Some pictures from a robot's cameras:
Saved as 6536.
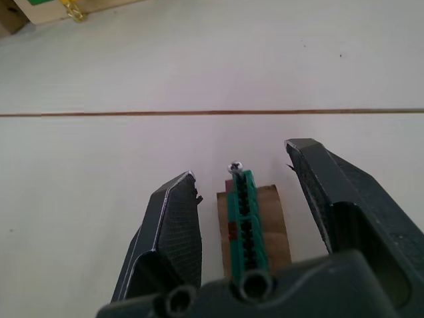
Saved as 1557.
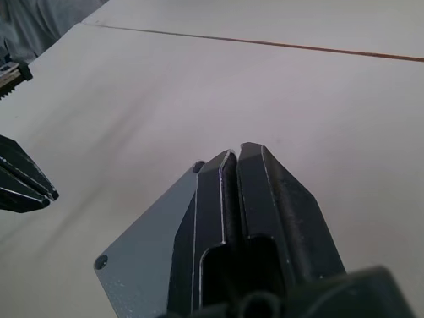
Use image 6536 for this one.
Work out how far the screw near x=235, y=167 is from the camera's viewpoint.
about 0.11 meters
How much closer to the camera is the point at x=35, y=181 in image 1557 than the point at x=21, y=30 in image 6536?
0.22 meters
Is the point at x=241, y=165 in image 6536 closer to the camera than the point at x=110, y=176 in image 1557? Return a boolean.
true
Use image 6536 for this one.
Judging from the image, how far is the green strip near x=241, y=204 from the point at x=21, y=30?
about 0.46 meters
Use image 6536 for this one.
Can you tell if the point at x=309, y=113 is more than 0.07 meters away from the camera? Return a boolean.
true
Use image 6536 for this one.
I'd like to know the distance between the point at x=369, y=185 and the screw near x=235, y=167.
about 0.05 meters
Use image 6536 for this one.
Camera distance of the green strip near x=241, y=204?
about 0.10 meters
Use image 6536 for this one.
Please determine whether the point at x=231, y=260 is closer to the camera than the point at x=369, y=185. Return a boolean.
false
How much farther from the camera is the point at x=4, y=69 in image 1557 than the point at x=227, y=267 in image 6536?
0.12 meters
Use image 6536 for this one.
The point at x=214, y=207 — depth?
about 0.11 meters
